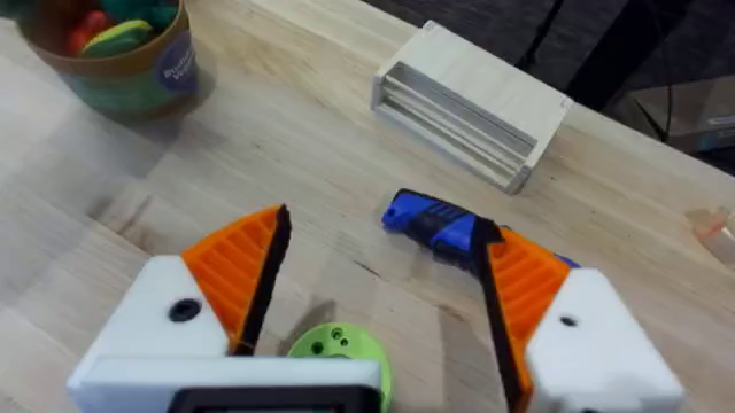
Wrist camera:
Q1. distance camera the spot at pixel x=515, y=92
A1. 436 mm from the camera.

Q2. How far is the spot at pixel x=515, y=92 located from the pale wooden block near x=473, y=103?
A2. My estimate is 50 mm.

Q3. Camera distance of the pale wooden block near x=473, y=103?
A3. It's about 423 mm away.

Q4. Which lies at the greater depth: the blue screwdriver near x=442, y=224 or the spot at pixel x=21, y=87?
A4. I'd go with the spot at pixel x=21, y=87.

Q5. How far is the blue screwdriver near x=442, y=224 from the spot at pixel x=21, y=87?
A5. Just about 461 mm.

